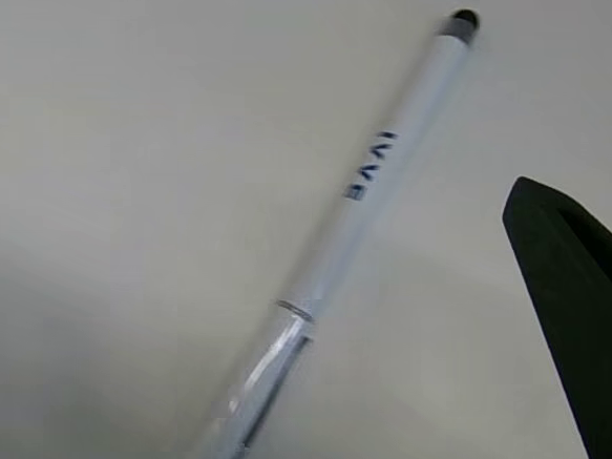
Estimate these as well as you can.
<question>Checking: how far is the pen located at (x=334, y=251) from my camera right now, in m? Digits only.</question>
<answer>0.212</answer>
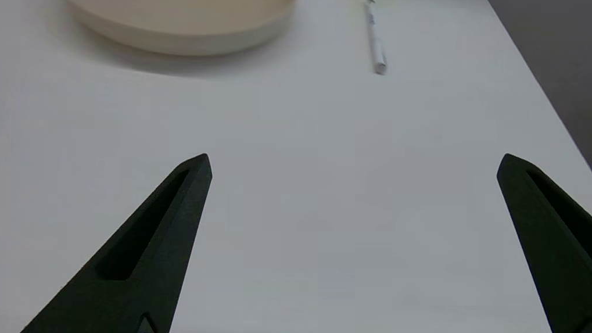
<question>Checking: how far is pixel (x=20, y=312) from my camera right now, in m? Digits only.</question>
<answer>0.175</answer>
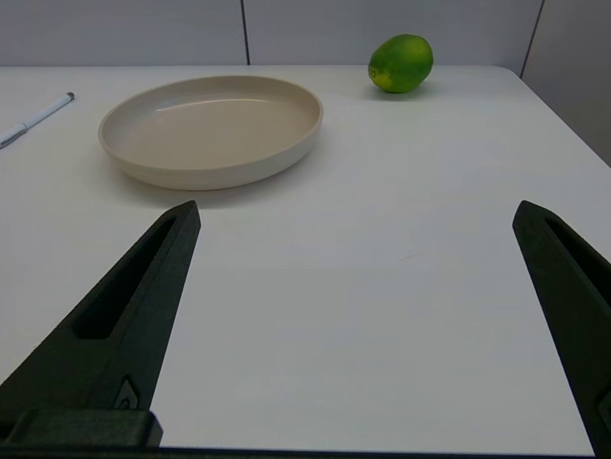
<question>Checking: how far is the green lime located at (x=400, y=64) from my camera right now, in m? Digits only.</question>
<answer>0.451</answer>
